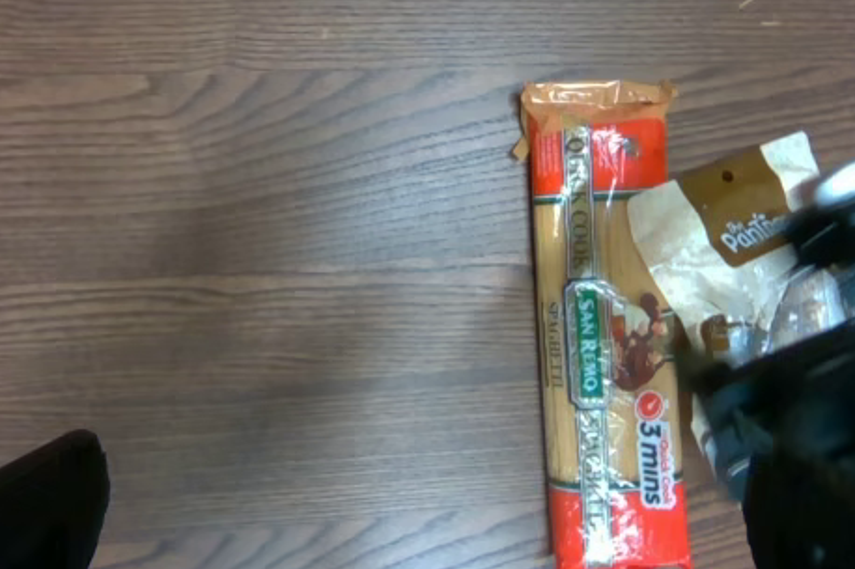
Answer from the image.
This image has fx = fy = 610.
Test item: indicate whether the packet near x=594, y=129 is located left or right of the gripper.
Right

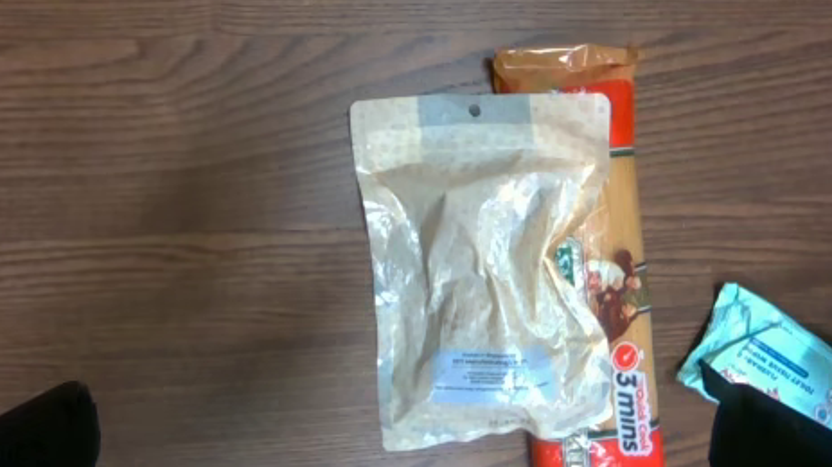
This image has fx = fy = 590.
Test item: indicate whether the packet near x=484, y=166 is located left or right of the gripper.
Right

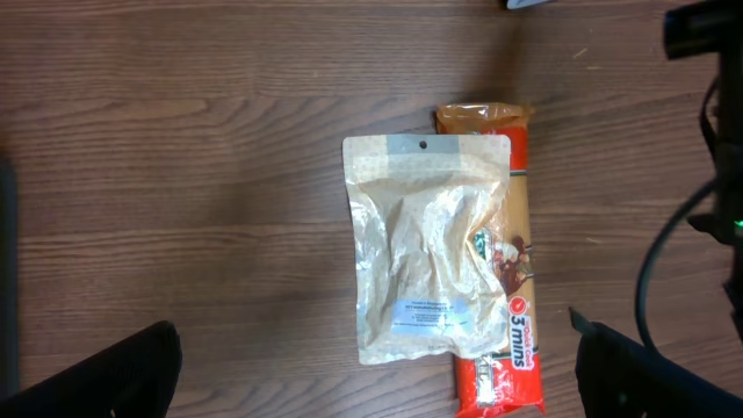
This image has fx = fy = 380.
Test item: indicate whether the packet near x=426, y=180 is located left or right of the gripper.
Right

